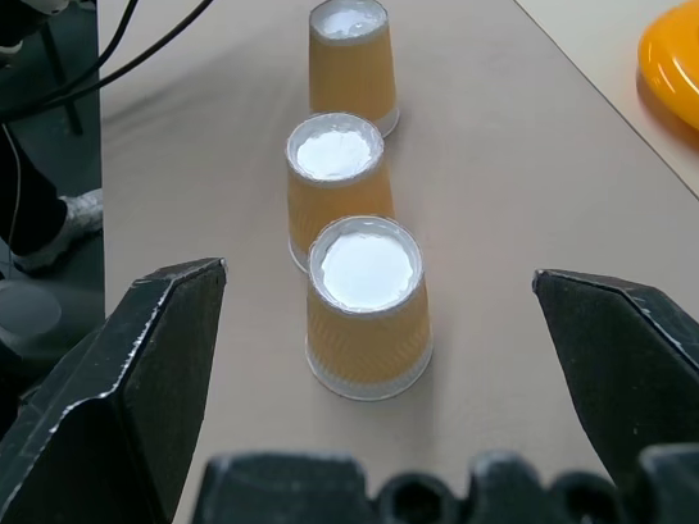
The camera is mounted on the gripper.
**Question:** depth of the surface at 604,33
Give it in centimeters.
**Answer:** Roughly 44.8 cm.

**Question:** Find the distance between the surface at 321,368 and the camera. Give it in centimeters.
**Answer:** 26.9 cm.

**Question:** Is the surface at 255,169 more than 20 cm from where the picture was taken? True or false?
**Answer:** True

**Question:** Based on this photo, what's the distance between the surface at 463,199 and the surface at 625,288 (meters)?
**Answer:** Close to 0.279 m.

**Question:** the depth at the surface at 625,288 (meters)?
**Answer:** The camera is 0.077 m from the surface at 625,288.

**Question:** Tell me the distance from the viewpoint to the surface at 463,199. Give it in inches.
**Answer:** I'd say 13.7 in.

